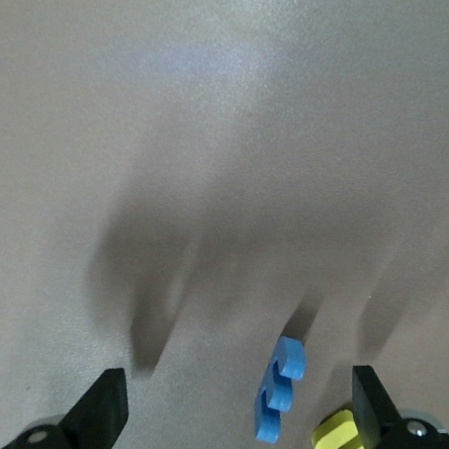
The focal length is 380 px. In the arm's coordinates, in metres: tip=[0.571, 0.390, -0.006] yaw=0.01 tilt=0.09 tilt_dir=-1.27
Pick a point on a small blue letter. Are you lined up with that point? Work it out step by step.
Small blue letter: pixel (277, 400)
Going straight down, the gripper lands at: (240, 372)
Error right in the image: about 0.015 m
Error up in the image: about 0.004 m
Image right, in the arm's axes = (cos(yaw), sin(yaw)) = (cos(0.01), sin(0.01)) = (1.000, 0.010)
Image up, in the arm's axes = (-sin(yaw), cos(yaw)) = (-0.010, 1.000)
Move = error right * image right + error up * image up = 0.015 * (1.000, 0.010) + 0.004 * (-0.010, 1.000) = (0.015, 0.004) m
Goal = tip + move = (0.571, 0.390) + (0.015, 0.004) = (0.586, 0.394) m
Length of the move = sqrt(0.015^2 + 0.004^2) = 0.016 m
Lined up (within 0.02 m)? 0.016 < 0.02, so yes
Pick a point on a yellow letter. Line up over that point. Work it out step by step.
Yellow letter: pixel (335, 441)
Going straight down, the gripper lands at: (240, 372)
Error right in the image: about 0.041 m
Error up in the image: about -0.029 m
Image right, in the arm's axes = (cos(yaw), sin(yaw)) = (cos(0.01), sin(0.01)) = (1.000, 0.010)
Image up, in the arm's axes = (-sin(yaw), cos(yaw)) = (-0.010, 1.000)
Move = error right * image right + error up * image up = 0.041 * (1.000, 0.010) + (-0.029) * (-0.010, 1.000) = (0.041, -0.029) m
Goal = tip + move = (0.571, 0.390) + (0.041, -0.029) = (0.612, 0.361) m
Length of the move = sqrt(0.041^2 + (-0.029)^2) = 0.050 m
Lined up already (within 0.02 m)? 0.050 >= 0.02, so no
